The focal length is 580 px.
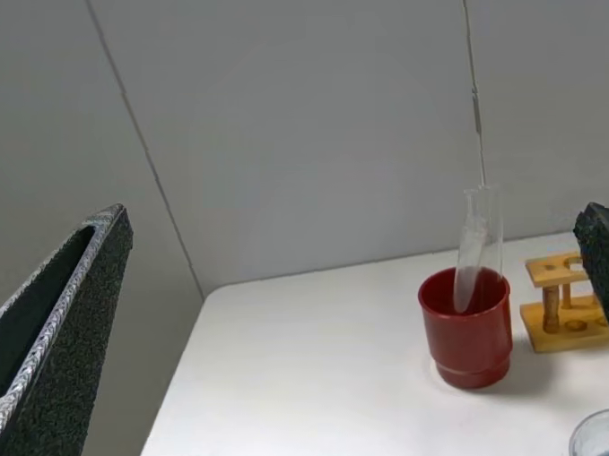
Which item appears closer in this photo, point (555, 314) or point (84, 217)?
point (555, 314)

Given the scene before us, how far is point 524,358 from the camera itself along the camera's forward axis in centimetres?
54.3

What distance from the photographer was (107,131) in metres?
0.727

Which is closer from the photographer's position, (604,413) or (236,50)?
(604,413)

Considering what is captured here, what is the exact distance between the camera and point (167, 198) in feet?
2.526

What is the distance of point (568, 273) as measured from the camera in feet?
1.673

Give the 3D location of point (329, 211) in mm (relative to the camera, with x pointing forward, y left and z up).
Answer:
(750, -33, 20)

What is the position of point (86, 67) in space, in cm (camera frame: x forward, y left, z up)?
(68.9, 25.8, 18.9)

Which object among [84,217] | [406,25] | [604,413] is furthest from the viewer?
[84,217]

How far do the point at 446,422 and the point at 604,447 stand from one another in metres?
0.124

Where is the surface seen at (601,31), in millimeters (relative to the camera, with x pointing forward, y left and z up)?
(603, -311, 206)

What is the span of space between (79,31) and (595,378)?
0.646 meters

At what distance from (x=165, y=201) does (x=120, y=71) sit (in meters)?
0.174

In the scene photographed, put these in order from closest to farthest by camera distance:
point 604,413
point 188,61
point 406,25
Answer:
point 604,413 < point 406,25 < point 188,61

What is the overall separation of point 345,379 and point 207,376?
165 millimetres

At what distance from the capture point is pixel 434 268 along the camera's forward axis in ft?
2.362

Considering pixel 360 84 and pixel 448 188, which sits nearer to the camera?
pixel 360 84

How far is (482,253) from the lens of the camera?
0.519 metres

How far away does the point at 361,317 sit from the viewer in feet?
2.182

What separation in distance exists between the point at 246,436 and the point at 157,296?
350 millimetres

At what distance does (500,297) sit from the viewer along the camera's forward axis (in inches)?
21.00

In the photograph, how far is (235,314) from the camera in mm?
747

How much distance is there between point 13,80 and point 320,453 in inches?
22.24
